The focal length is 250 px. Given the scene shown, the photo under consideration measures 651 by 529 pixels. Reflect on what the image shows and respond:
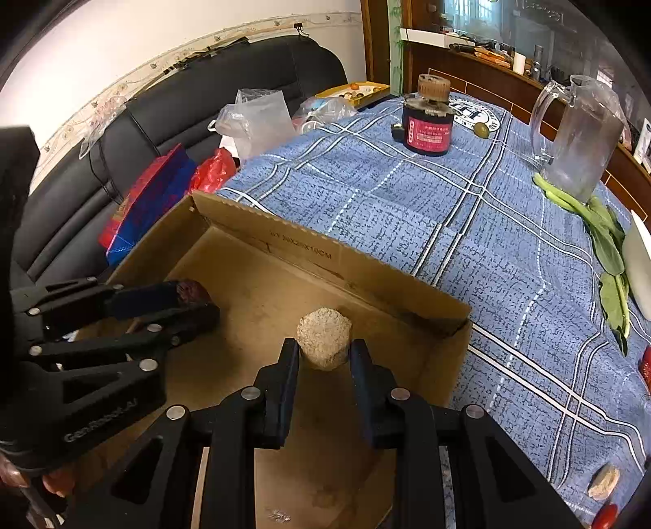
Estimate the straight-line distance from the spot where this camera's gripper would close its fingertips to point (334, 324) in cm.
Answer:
2.0

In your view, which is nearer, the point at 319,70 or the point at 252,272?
the point at 252,272

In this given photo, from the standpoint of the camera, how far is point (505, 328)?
5.12 inches

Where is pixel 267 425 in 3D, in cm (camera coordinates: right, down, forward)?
(-1.6, 4.4, 6.5)

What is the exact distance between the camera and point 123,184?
0.62 m

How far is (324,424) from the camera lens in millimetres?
115

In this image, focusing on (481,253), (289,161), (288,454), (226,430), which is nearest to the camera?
(226,430)

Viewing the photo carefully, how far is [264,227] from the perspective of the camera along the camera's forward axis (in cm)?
14.8

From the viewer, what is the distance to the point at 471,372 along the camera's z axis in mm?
122

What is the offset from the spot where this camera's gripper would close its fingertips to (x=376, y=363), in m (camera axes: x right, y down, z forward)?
(0.029, 0.009, 0.001)

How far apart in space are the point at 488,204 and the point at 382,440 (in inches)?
8.58

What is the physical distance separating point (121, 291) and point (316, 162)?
0.20 metres

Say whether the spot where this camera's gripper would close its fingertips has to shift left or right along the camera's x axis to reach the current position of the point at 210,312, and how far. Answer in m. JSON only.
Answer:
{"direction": "left", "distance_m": 0.065}

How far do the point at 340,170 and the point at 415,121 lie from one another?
10.0 cm

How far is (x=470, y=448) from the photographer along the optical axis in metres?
0.05

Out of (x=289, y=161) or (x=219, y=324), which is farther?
(x=289, y=161)

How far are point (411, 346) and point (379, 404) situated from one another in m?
0.07

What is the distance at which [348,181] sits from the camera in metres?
0.21

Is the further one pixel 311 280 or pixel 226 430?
pixel 311 280

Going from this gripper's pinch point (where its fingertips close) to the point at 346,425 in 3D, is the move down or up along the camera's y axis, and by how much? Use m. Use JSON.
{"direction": "down", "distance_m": 0.038}

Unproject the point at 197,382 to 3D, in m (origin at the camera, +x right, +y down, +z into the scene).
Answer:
(-0.074, 0.061, 0.128)

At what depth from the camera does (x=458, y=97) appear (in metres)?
0.32

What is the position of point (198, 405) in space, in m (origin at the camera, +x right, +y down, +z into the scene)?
(-0.072, 0.074, 0.121)

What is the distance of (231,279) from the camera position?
164 mm

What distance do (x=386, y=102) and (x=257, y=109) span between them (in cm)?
35.5

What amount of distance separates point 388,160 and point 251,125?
429mm

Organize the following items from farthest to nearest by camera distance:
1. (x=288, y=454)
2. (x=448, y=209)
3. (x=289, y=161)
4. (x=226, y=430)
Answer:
(x=289, y=161)
(x=448, y=209)
(x=288, y=454)
(x=226, y=430)
